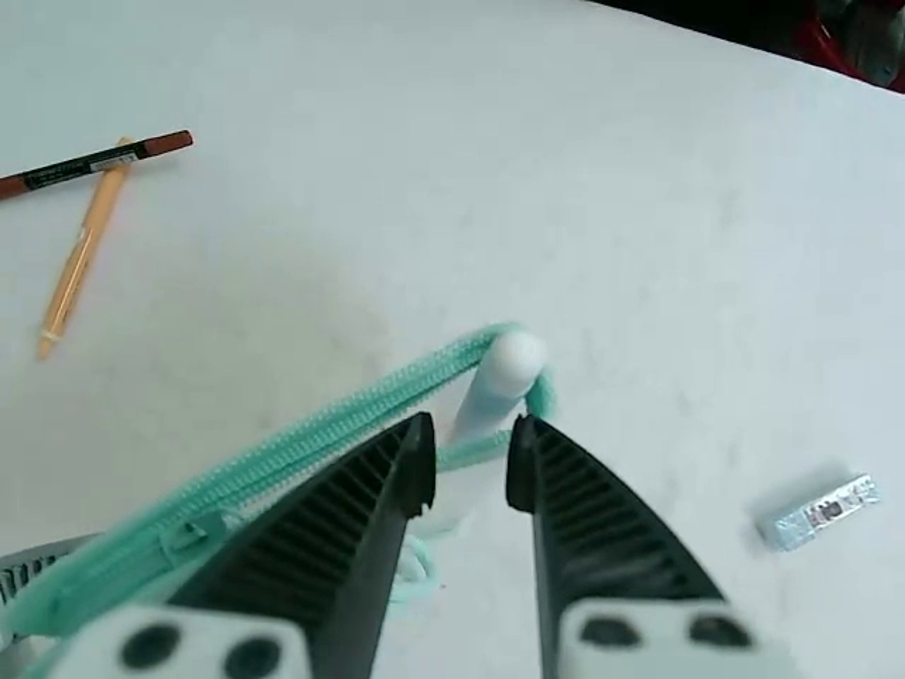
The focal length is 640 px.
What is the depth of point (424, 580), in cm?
32.4
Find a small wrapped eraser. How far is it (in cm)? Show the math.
Position in the image: (820, 511)
Opposite edges: (764, 539), (875, 482)
Span in pixels = √((875 − 764)² + (539 − 482)²) = 125 px
Physical span ≈ 7.0 cm
Distance = focal length × physical span ÷ span in pixels = 640 × 7.0 ÷ 125 = 35.8 cm
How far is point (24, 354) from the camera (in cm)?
34.7
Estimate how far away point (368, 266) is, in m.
0.372
